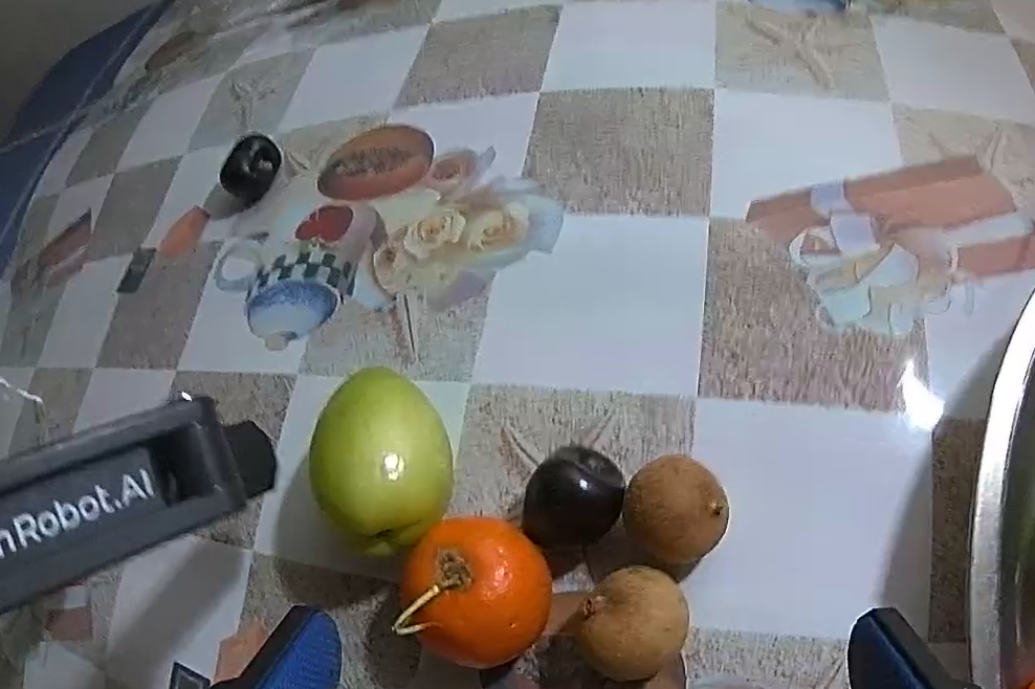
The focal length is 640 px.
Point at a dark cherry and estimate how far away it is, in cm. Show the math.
Position in the image: (572, 501)
Edges: (569, 547), (579, 446)
Span in the image = sqrt((579 - 569)**2 + (547 - 446)**2) = 101 px
Actual span ~ 2.5 cm
Distance = focal length * actual span / span in the image = 640 * 2.5 / 101 = 15.8 cm
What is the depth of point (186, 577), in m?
0.19
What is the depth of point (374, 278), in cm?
21.2
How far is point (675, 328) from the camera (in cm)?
18.4
